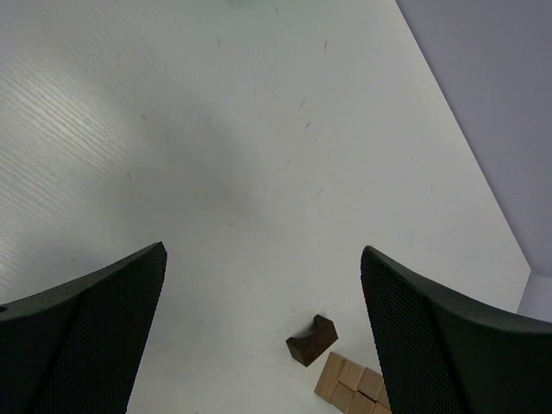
camera depth of point <123, 204>	31 cm
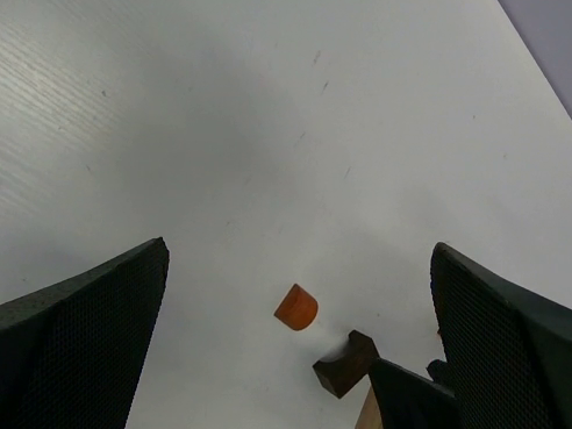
camera depth of point <212, 99>	38 cm
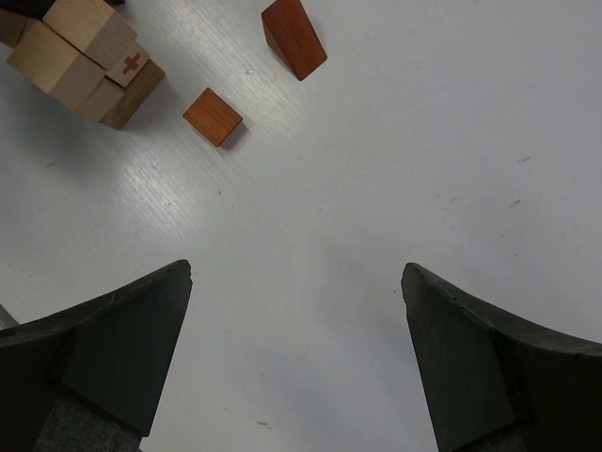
camera depth of point <72, 168>	29 cm
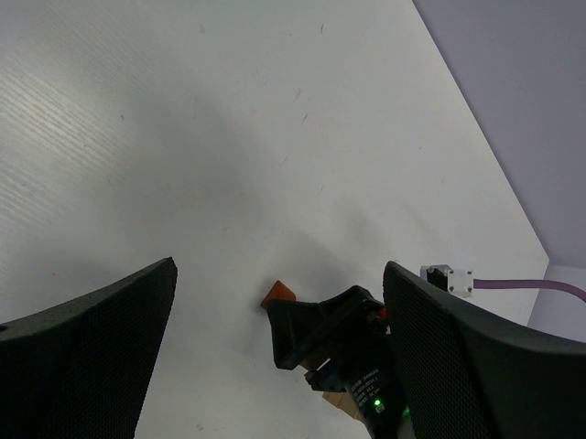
camera depth of point <337, 206>	46 cm
